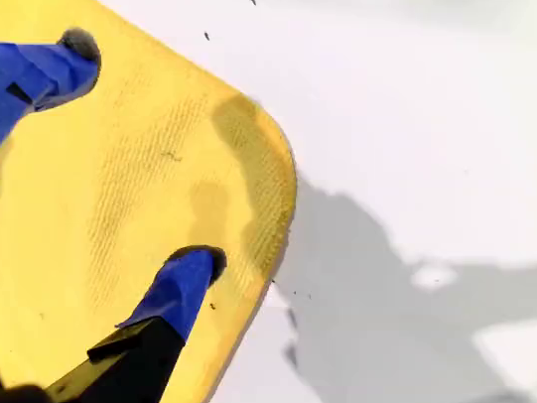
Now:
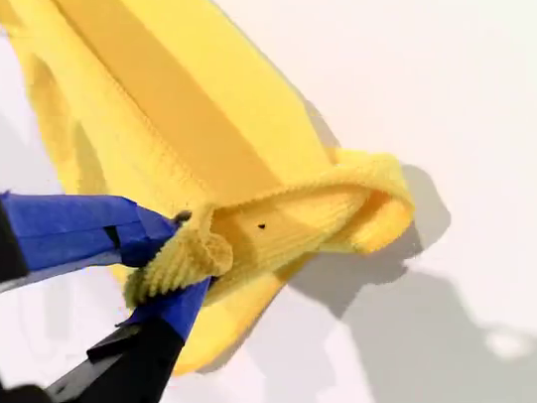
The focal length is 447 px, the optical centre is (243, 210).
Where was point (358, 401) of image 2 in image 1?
out of view
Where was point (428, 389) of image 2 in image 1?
out of view
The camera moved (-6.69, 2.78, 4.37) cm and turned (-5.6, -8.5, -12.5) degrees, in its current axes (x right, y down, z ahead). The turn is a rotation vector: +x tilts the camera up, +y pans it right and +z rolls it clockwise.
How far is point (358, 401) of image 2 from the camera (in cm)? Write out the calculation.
Match in image 1: out of view, so can't triangulate
Estimated depth ≈ 20.5 cm
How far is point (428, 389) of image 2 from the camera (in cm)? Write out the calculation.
Match in image 1: out of view, so can't triangulate
Estimated depth ≈ 18.3 cm
